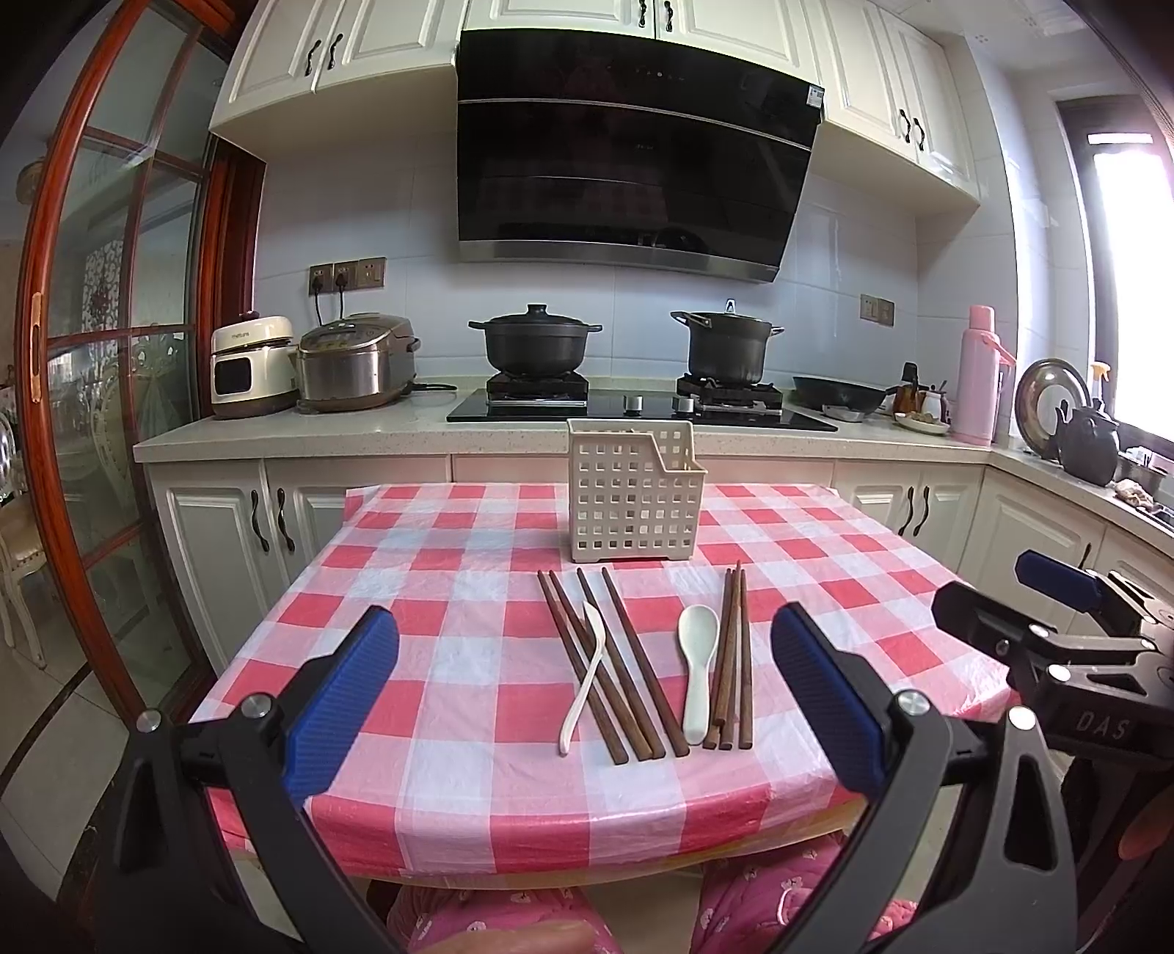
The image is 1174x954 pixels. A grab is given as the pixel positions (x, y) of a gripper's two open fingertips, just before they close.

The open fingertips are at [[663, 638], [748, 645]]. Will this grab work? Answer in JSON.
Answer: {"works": true}

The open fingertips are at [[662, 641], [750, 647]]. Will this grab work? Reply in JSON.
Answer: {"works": true}

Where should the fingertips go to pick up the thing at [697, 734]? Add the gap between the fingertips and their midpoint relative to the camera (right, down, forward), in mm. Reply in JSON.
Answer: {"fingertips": [[666, 628], [747, 639]], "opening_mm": 73, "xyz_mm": [106, 132, 372]}

